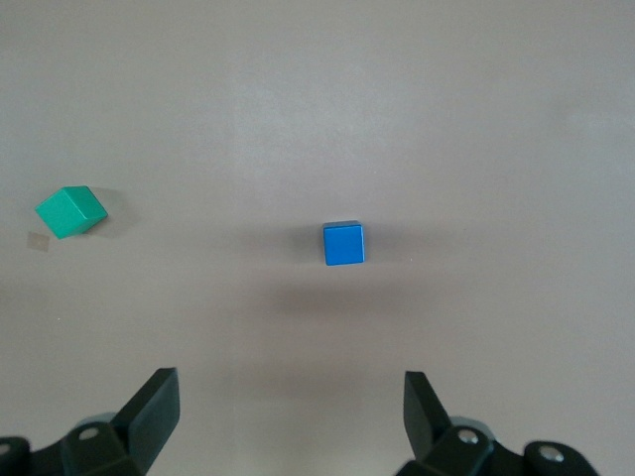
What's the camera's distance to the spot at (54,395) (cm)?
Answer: about 57.9 centimeters
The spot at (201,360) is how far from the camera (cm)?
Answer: about 56.9 centimeters
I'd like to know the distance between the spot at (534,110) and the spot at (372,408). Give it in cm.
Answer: about 48.1 centimeters
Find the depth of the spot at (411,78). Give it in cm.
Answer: about 49.9 centimeters
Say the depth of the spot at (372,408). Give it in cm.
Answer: about 58.3 centimeters
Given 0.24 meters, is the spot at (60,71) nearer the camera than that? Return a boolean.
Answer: false
